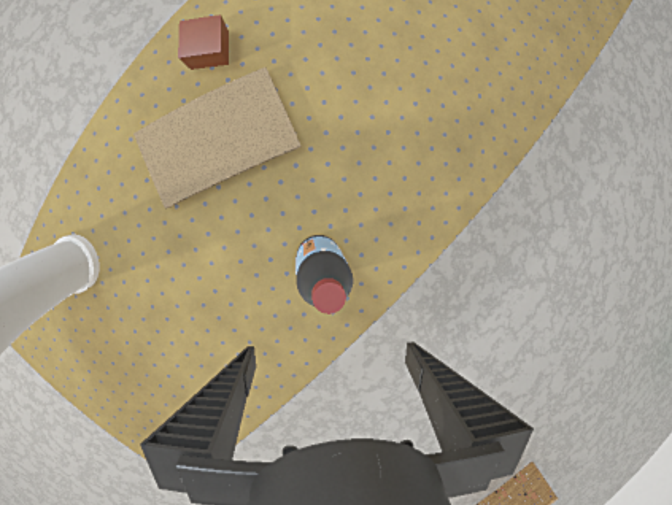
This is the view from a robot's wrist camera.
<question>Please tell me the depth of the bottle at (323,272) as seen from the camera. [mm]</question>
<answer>321</answer>
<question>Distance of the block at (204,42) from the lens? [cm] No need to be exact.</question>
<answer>33</answer>
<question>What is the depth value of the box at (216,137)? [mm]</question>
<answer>386</answer>
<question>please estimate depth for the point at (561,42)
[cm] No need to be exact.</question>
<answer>42</answer>
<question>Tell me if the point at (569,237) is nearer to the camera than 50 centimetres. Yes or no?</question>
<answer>no</answer>
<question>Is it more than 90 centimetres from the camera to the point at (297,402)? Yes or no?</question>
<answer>yes</answer>
